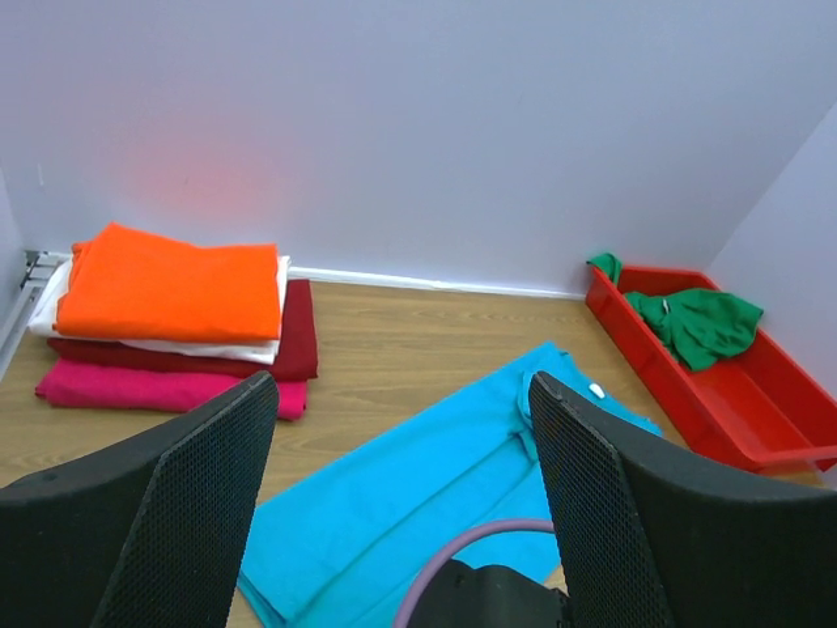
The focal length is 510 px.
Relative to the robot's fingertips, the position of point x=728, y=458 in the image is lower.
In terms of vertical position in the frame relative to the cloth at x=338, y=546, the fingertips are further up.
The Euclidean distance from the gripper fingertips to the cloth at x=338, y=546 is 0.416 m.
